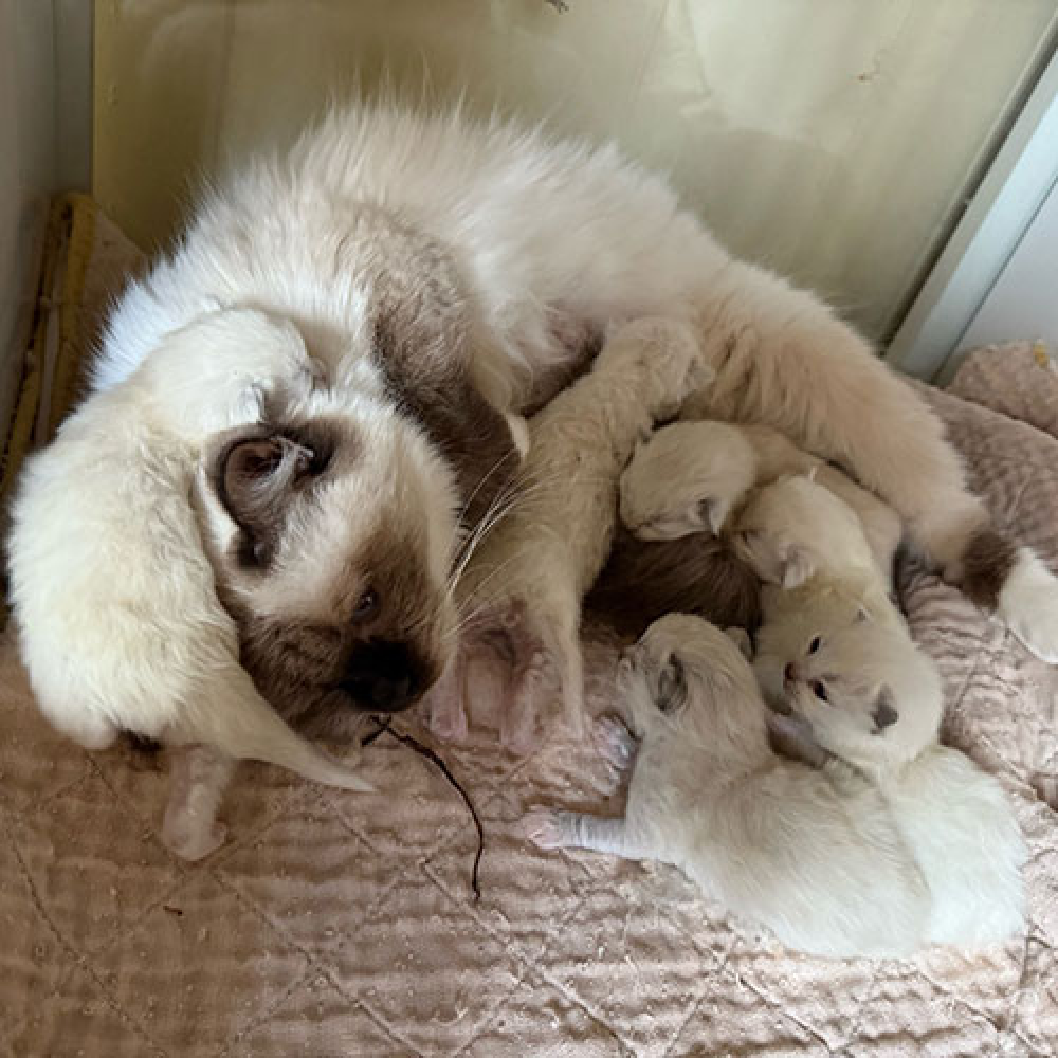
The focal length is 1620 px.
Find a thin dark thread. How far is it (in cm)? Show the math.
Pixel: (449, 777)
Endpoints: (390, 718), (479, 898)
Span in the image = sqrt((479 - 390)^2 + (898 - 718)^2) = 201 px
True span ≈ 7.0 cm
Distance = focal length * true span / span in the image = 1620 * 7.0 / 201 = 56.4 cm
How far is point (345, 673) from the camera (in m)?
0.52
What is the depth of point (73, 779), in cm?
52.6
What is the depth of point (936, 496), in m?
0.66
